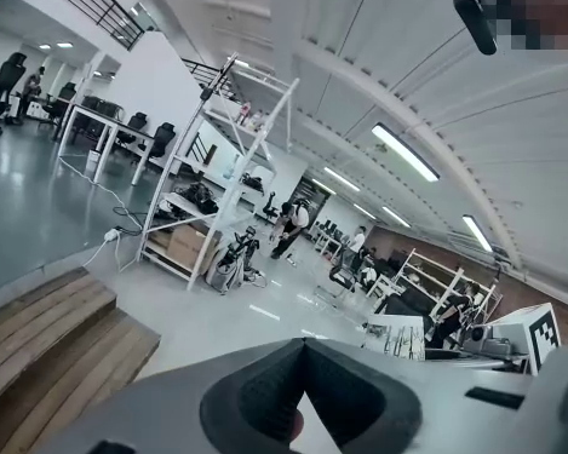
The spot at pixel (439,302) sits 3.22m from the camera.
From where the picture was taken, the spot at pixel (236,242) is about 2.10m away.
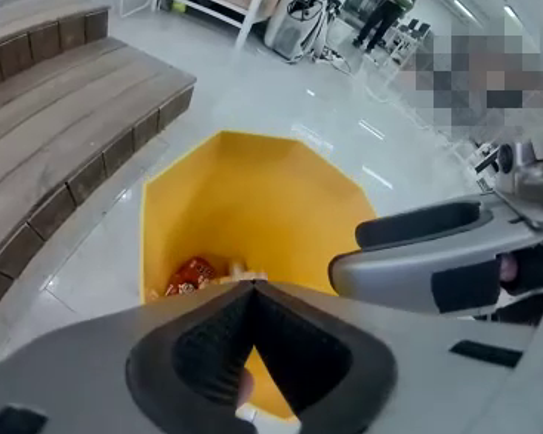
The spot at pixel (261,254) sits 0.38m from the camera.
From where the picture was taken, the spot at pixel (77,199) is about 0.32m away.
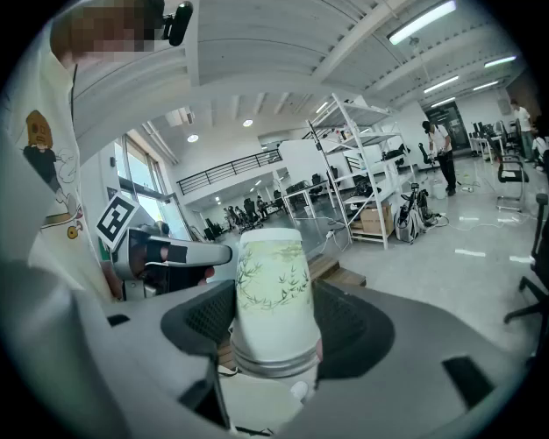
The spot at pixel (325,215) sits 2.99m from the camera.
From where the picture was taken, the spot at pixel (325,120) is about 1.50m away.
